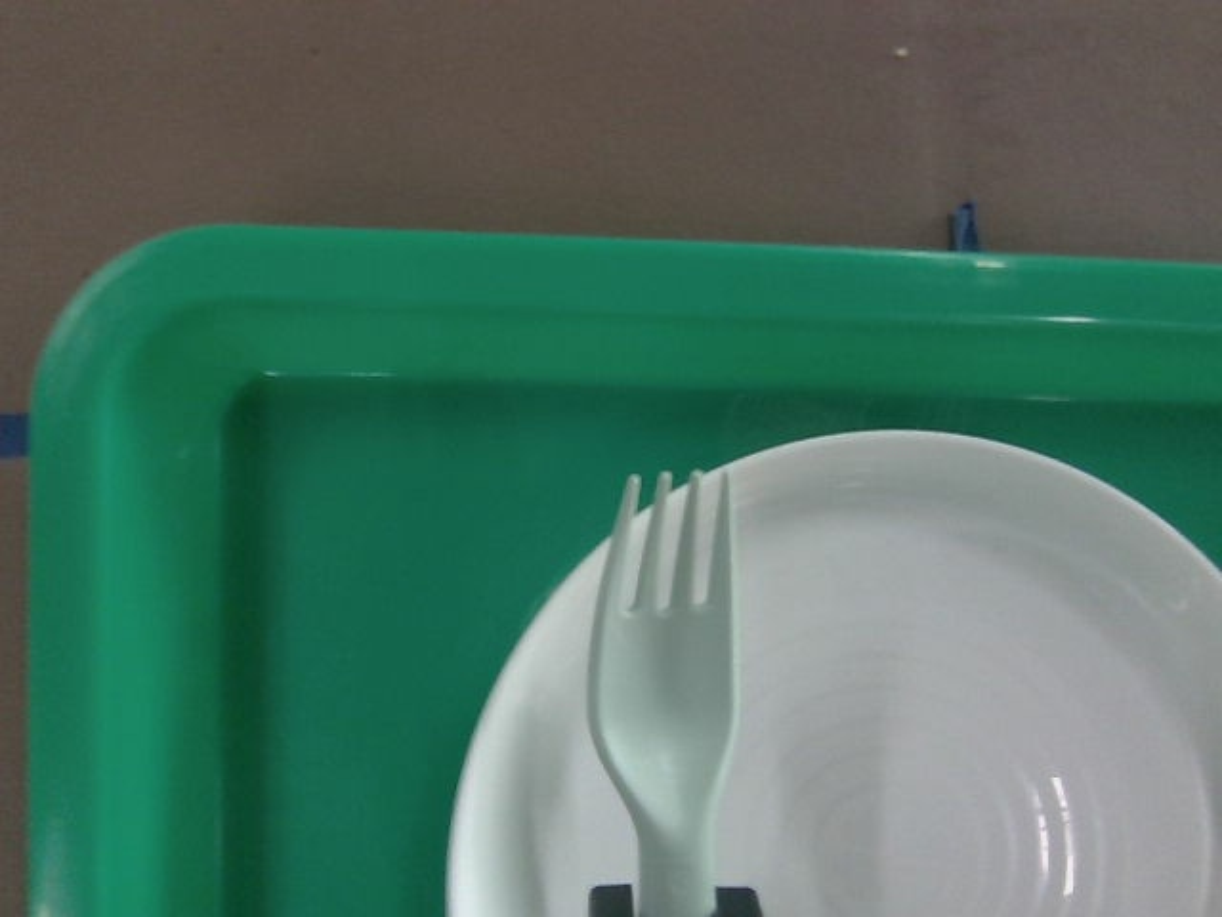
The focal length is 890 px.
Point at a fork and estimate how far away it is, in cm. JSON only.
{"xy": [663, 709], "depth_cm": 14.7}
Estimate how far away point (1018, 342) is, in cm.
18.4
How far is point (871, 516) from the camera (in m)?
0.191
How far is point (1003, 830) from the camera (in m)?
0.194
